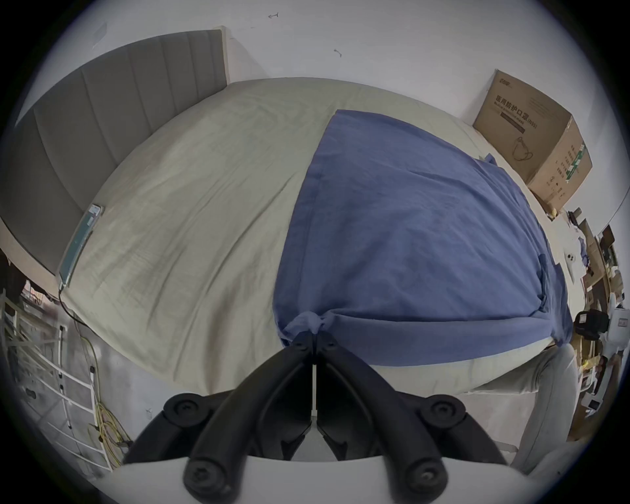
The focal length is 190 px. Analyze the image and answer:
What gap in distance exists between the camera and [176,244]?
0.164 meters

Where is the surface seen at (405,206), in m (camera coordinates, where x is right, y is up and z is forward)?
(0.113, 0.058, 0.212)

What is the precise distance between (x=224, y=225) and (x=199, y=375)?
14.6cm

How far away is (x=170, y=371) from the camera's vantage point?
0.104 meters

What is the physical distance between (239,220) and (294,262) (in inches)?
3.05

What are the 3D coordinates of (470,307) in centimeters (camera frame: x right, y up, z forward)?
(17.8, -6.3, 15.9)

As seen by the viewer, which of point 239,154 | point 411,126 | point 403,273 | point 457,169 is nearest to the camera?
point 403,273

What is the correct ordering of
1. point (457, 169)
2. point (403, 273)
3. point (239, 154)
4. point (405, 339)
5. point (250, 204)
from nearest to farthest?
1. point (405, 339)
2. point (403, 273)
3. point (250, 204)
4. point (239, 154)
5. point (457, 169)

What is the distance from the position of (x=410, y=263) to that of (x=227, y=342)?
185 millimetres

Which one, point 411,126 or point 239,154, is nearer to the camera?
point 239,154

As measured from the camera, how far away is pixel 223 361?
0.120m

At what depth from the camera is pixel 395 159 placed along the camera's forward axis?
0.274 meters

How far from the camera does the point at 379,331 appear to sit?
0.145m

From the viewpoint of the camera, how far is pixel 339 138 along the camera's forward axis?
0.949 ft

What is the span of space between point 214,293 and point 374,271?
0.479 ft

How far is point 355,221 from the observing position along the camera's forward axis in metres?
0.195

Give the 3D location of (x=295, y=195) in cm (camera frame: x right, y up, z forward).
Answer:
(-2.3, 6.6, 20.7)

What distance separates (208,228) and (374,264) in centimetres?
17.5

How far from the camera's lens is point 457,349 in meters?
0.136

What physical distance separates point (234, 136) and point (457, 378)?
478mm

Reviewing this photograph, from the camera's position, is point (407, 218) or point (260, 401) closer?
point (260, 401)

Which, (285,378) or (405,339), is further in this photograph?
(405,339)

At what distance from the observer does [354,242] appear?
0.598 ft
